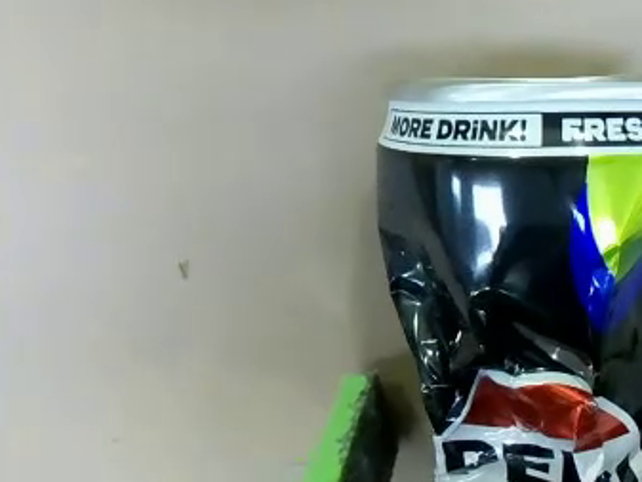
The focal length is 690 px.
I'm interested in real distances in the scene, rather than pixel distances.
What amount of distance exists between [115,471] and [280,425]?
0.055 meters

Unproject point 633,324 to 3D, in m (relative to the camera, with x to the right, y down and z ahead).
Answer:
(0.049, 0.014, 0.102)

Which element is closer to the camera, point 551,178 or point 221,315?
point 551,178

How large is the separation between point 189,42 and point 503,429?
0.104 metres

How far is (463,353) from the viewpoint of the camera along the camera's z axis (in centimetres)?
10.8

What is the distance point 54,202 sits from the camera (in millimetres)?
166

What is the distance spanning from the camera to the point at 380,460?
0.449 feet

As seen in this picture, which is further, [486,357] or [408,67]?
[408,67]

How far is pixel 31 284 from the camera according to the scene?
174mm

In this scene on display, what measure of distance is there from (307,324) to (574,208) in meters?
0.080

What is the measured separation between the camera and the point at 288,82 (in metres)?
0.147

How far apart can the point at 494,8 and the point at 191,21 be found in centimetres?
6.7

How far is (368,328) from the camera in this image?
156 millimetres

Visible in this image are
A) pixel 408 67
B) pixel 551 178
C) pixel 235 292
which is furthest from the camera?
pixel 235 292

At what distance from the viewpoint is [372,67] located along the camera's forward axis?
0.142 meters

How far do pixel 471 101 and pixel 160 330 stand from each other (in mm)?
104

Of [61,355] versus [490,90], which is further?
[61,355]

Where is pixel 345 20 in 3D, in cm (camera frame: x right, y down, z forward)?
(0.4, -4.6, 14.1)

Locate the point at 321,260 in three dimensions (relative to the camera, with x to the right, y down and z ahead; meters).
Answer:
(0.000, 0.004, 0.155)

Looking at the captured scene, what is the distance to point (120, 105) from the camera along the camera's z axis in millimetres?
156

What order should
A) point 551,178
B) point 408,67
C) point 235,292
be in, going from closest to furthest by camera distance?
point 551,178, point 408,67, point 235,292

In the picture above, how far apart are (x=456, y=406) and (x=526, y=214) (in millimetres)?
36

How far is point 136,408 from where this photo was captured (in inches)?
6.95
